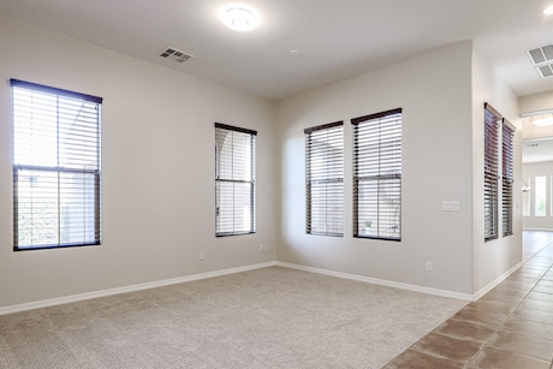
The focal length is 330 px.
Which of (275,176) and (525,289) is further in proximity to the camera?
(275,176)

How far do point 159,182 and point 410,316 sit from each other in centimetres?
369

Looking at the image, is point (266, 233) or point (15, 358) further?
point (266, 233)

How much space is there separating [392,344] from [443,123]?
280 centimetres

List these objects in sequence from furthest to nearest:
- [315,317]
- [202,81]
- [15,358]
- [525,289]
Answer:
1. [202,81]
2. [525,289]
3. [315,317]
4. [15,358]

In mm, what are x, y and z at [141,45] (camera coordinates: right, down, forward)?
(-1601, -1673, 4442)

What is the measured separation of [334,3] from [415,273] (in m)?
3.31

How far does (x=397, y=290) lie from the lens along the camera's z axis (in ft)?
13.8

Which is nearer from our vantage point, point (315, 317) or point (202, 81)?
point (315, 317)

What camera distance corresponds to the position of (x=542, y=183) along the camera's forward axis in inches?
507

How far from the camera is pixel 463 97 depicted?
152 inches

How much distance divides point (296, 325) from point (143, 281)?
2.52 metres

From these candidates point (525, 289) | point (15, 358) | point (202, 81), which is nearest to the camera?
point (15, 358)

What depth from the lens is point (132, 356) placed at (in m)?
2.59

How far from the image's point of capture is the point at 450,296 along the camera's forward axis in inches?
149

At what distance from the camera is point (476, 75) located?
393 centimetres

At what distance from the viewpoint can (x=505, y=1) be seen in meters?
3.07

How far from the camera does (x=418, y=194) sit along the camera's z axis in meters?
4.23

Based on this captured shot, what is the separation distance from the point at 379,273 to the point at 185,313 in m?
2.64

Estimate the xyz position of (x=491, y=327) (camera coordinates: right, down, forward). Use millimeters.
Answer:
(1993, 1326, 2786)

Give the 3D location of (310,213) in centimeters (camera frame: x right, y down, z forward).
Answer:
(63, 52, 577)

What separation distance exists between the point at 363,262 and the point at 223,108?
3.33 m

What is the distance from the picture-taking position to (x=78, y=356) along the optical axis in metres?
2.62
